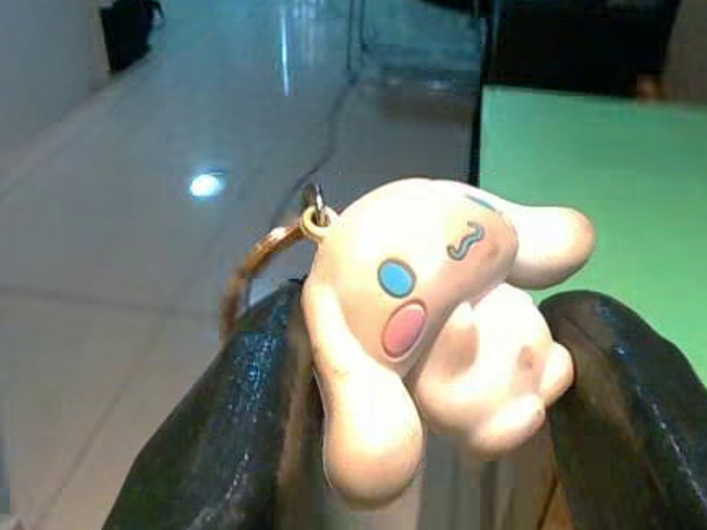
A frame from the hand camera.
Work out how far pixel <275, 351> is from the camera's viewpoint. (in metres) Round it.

approx. 0.08 metres

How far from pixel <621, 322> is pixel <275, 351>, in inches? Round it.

approx. 2 inches

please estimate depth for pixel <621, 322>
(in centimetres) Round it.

approx. 9 centimetres

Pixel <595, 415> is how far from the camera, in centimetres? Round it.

approx. 8 centimetres

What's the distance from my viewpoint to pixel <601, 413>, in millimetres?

approx. 78 millimetres

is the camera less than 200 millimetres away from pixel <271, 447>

yep

